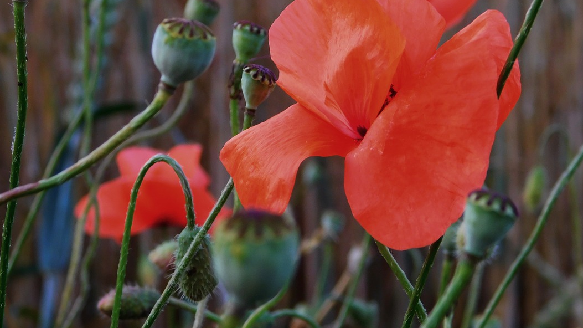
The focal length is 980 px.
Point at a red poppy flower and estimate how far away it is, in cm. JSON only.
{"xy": [380, 103], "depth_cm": 24.4}
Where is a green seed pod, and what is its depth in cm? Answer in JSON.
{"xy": [256, 255], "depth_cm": 16.1}
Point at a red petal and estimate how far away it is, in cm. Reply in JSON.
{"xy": [338, 52], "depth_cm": 24.6}
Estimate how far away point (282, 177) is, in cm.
23.1
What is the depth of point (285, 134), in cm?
23.9
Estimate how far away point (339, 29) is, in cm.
24.6
